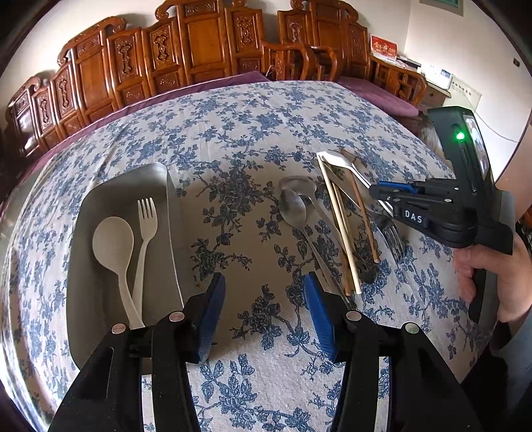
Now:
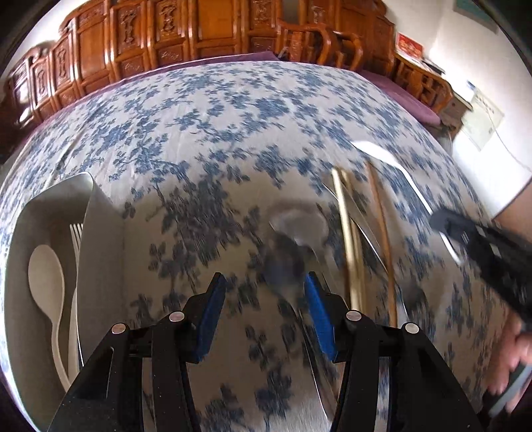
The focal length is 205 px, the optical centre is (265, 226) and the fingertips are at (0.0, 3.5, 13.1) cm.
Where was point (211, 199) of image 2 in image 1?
[240, 180]
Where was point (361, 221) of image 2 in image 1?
[340, 184]
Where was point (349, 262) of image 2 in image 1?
[335, 209]
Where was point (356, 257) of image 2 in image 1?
[339, 206]
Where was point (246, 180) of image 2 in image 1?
[261, 168]
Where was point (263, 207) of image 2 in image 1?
[275, 181]
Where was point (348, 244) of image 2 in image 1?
[333, 199]
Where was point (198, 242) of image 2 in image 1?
[236, 203]
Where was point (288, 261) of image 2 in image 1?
[295, 208]
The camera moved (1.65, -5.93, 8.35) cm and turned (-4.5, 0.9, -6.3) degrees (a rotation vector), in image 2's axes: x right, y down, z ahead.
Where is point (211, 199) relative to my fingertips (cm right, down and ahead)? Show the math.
Match in image 1: (240, 180)
Lens distortion: small
With the camera's turn undone = (240, 180) rotated by (4.5, -0.9, 6.3) degrees = (242, 160)
Parallax in y = 160 - 199 = -39 px
Pixels from centre = 160 - 226 = -66 px
Depth = (focal length * move down - pixels from centre * move ahead) / parallax = (205 * (-5.93) - (-66) * 8.35) / (-39) = (-1215.65 - (-551.1)) / (-39) = -664.55 / (-39) = 17.0 cm
Right of the camera ≈ -4.6 cm
Down from the camera ≈ -2.3 cm
From the fingertips = (right, down, depth) - fingertips = (-4.6, -2.3, 17.0) - (0.0, 3.5, 13.1) = (-4.6, -5.8, 3.9) cm
Would closing now pinch that exact spot? no
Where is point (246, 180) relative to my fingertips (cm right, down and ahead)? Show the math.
Match in image 1: (261, 168)
Lens distortion: too large to triangulate
Estimated depth ≈ 17.7 cm
Right of the camera = (x - centre x) * depth / focal length = (246 - 265) * 17.7 / 205 = -1.6 cm
Down from the camera = (y - centre y) * depth / focal length = (180 - 226) * 17.7 / 205 = -4.0 cm
From the fingertips = (right, down, depth) - fingertips = (-1.6, -4.0, 17.7) - (0.0, 3.5, 13.1) = (-1.6, -7.5, 4.6) cm
Would closing now pinch that exact spot? no
